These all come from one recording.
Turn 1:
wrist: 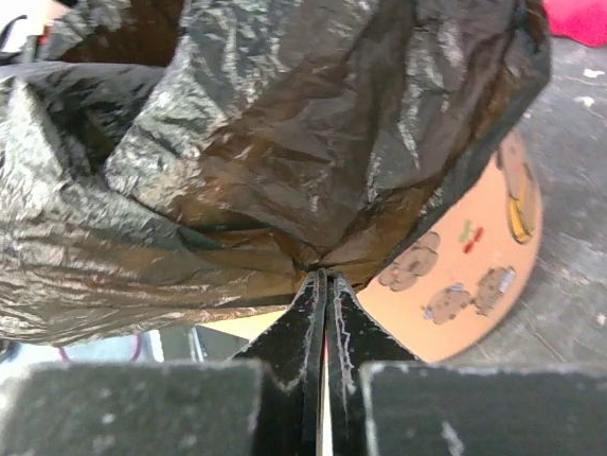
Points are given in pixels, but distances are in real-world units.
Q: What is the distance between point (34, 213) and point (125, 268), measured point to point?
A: 1.1 in
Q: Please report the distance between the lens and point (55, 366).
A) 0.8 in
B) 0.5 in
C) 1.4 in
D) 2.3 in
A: C
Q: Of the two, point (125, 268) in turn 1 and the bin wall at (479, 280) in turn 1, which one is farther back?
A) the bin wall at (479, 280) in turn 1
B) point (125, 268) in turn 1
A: A
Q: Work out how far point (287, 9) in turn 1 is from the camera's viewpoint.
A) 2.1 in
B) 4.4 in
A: B
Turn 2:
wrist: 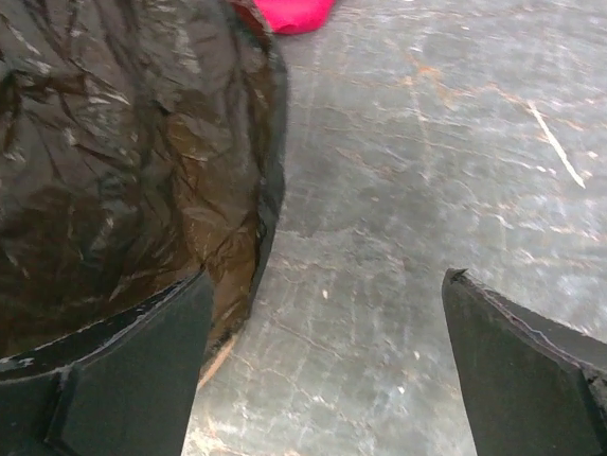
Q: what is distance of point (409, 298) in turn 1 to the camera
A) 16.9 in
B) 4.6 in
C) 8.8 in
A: C
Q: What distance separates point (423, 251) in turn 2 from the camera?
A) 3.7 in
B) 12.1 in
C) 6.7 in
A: B
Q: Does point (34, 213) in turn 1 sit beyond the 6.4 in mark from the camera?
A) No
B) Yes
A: A
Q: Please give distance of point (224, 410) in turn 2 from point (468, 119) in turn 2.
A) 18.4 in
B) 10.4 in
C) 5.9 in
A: B
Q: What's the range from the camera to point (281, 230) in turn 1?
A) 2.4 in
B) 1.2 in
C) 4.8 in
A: C
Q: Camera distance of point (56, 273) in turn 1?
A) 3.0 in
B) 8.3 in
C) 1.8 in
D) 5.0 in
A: D
